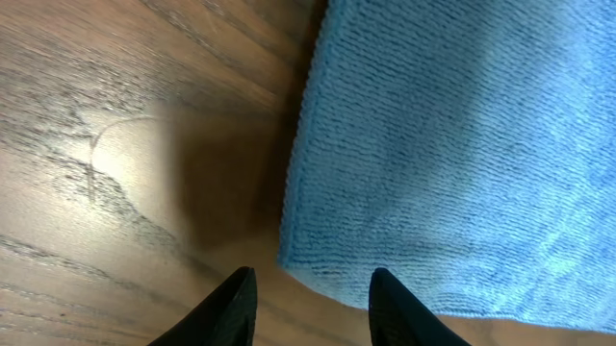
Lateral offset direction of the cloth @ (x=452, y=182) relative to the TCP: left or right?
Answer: right
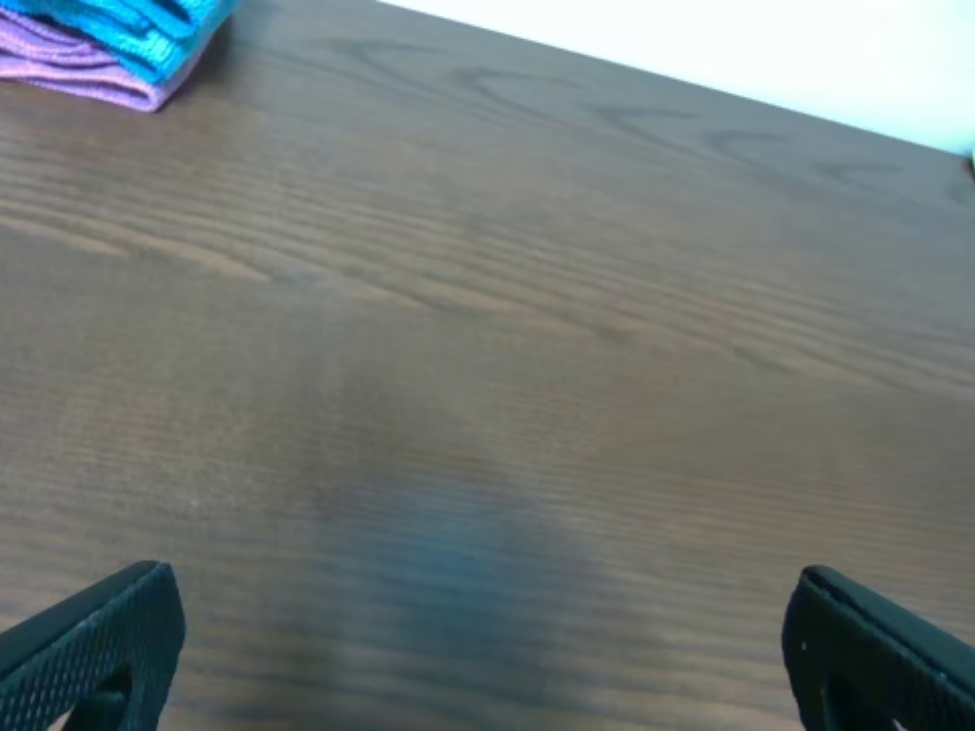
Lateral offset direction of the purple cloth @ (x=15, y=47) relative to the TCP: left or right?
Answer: left
